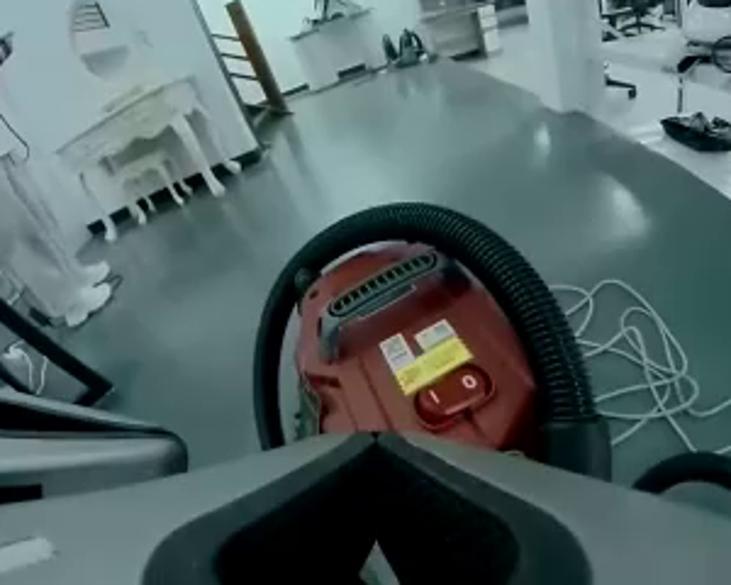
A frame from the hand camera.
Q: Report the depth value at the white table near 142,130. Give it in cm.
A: 187.1 cm.
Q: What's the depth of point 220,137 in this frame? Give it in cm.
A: 230.7 cm.
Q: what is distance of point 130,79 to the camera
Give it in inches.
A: 76.5 in.
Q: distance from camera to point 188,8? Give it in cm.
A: 182.1 cm.
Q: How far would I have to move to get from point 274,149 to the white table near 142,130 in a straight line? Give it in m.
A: 0.956 m.
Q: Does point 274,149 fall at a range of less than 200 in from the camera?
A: Yes.
